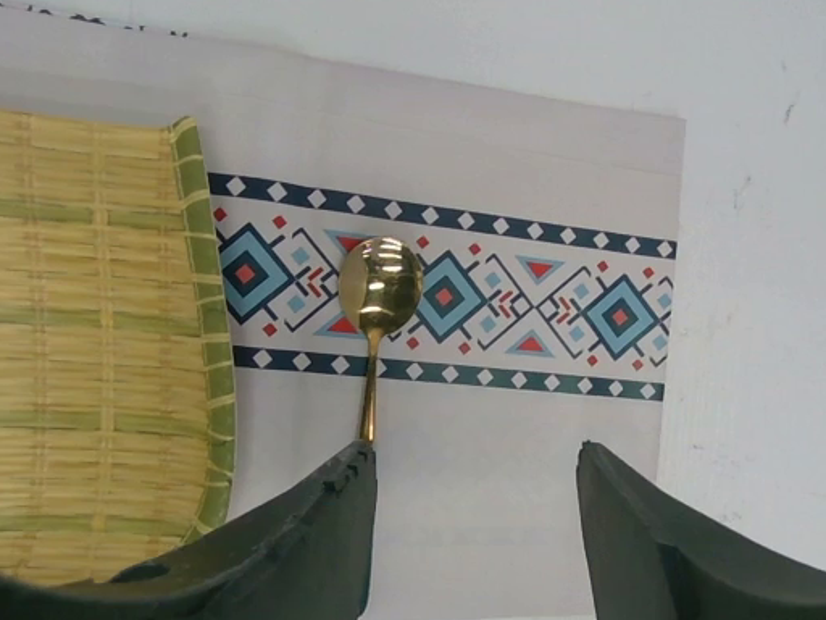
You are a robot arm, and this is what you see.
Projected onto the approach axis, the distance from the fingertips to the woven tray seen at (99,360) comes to 9.9 centimetres.
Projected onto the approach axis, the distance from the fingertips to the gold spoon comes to 13.7 centimetres.
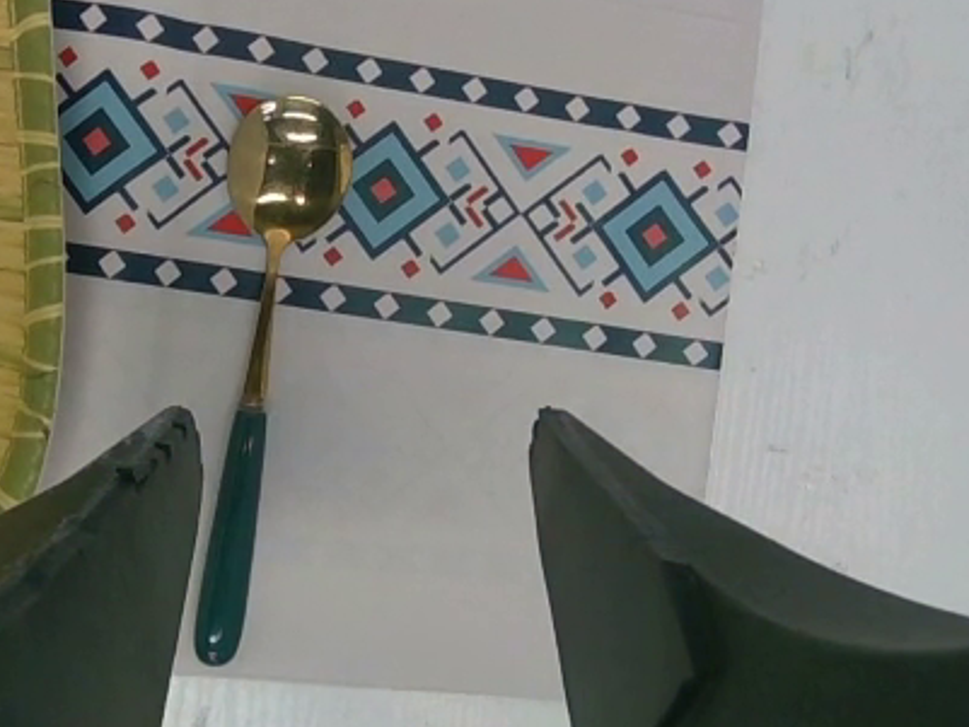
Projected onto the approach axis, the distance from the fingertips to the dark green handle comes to 5.5 centimetres.
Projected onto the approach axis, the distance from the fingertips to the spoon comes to 14.3 centimetres.
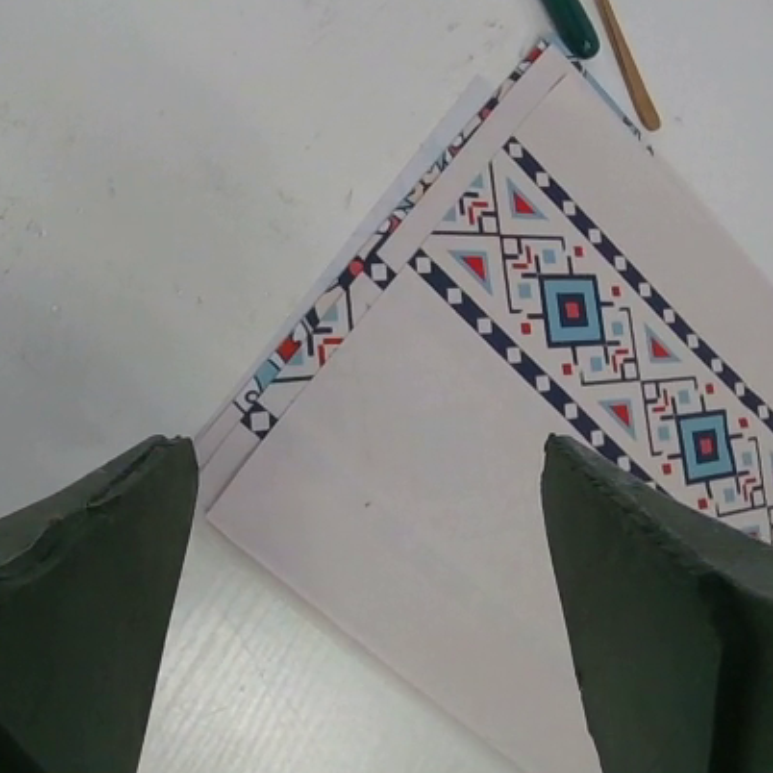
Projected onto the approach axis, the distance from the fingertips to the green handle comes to 28.4 centimetres.
